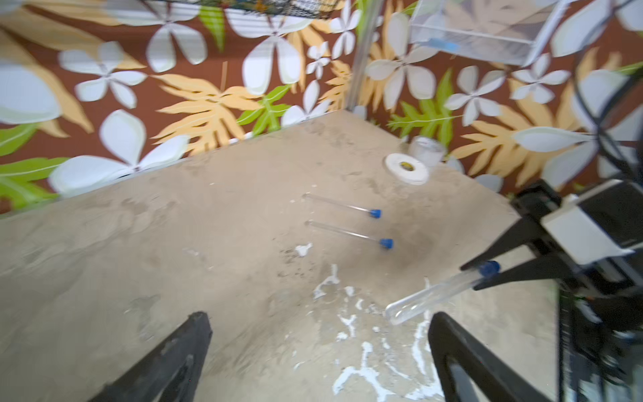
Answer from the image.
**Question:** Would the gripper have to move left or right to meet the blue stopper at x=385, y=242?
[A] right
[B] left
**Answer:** [A] right

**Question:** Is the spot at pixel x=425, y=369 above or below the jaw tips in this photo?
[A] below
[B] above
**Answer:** [A] below

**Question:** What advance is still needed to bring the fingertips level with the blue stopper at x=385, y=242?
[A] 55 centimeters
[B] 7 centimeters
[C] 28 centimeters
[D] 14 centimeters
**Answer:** [C] 28 centimeters

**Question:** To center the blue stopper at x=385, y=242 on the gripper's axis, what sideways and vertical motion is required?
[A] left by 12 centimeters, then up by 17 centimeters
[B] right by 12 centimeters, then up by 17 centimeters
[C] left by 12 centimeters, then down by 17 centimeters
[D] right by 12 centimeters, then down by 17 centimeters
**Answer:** [D] right by 12 centimeters, then down by 17 centimeters

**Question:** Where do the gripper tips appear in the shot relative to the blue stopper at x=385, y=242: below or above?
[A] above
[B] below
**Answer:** [B] below

